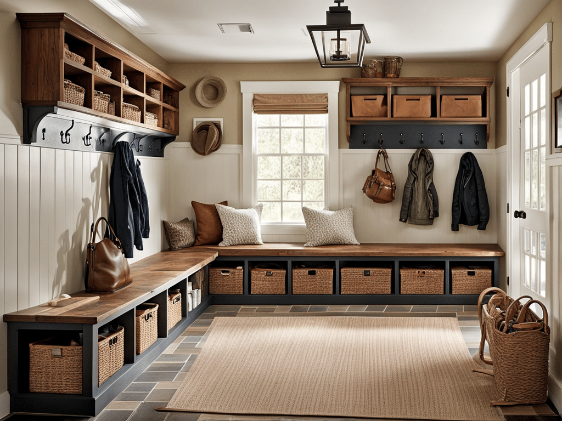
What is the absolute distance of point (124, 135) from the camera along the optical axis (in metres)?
4.86

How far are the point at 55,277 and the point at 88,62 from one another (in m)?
1.49

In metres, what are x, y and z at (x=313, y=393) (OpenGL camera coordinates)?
(0.19, -1.11, -3.27)

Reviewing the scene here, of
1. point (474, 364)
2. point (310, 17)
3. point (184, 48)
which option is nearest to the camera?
point (474, 364)

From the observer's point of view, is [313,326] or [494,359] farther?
[313,326]

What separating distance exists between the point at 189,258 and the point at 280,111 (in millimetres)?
2095

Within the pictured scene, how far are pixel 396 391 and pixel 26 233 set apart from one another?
2.45 m

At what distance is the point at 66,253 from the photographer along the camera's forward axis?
3.78 metres

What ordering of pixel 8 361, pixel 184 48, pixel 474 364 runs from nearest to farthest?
pixel 8 361 → pixel 474 364 → pixel 184 48

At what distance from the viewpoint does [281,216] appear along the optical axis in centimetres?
642

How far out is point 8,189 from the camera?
10.3ft

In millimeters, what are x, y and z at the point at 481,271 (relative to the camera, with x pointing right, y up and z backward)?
(2105, -636, -5680)

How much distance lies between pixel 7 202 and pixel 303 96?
12.6 ft

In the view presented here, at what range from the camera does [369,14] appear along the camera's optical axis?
4469 millimetres

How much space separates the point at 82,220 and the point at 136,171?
0.93 metres

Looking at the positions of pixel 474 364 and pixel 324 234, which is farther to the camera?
pixel 324 234

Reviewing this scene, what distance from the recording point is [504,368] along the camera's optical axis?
10.2 feet

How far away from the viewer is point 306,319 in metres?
5.12

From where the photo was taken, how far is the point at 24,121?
329cm

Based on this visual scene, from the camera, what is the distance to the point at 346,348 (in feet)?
13.8

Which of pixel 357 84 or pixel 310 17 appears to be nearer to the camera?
pixel 310 17

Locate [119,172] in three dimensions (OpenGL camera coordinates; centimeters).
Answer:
(-131, 31, -441)

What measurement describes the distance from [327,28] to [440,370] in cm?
235
